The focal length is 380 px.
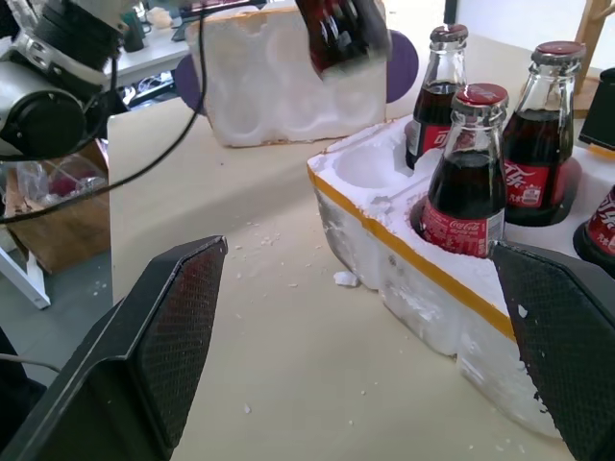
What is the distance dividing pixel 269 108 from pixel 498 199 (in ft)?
1.242

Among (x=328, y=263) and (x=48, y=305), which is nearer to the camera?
(x=328, y=263)

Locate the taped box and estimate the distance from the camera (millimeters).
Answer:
(288, 83), 513 millimeters

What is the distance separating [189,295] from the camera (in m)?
0.076

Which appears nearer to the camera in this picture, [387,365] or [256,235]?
[387,365]

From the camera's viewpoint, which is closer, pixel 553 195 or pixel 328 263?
pixel 553 195

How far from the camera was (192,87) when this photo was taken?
52.6 centimetres

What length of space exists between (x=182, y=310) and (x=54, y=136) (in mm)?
312

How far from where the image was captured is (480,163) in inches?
8.50

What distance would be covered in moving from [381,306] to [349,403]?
0.088 metres

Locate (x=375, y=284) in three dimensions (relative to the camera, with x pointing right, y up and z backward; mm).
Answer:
(60, -45, -314)

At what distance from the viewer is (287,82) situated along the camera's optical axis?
0.513 meters

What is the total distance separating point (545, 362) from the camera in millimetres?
77

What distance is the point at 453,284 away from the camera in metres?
0.215

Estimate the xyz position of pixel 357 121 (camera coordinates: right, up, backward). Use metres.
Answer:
(0.078, 0.156, -0.542)

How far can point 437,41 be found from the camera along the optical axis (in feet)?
0.961

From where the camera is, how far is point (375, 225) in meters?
0.257

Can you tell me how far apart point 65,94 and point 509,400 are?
15.50 inches
